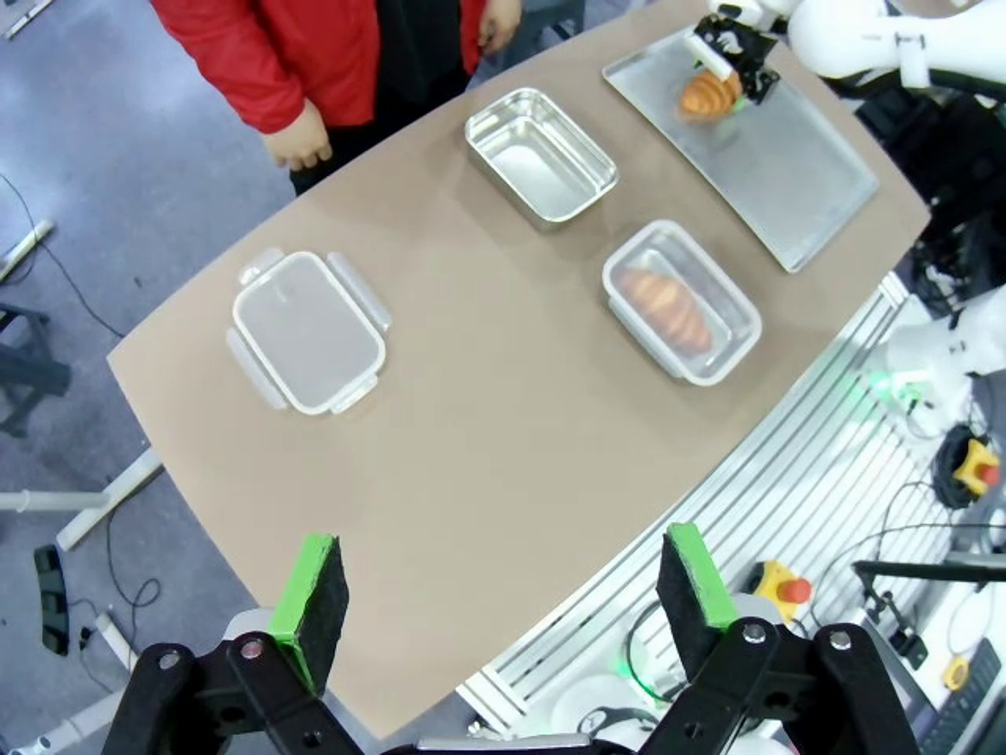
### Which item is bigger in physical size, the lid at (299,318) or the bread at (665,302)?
lid

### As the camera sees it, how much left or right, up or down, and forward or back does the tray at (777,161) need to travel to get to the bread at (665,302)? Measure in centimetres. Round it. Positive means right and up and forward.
[-23, -25, -9]

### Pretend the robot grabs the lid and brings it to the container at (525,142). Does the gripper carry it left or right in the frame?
right

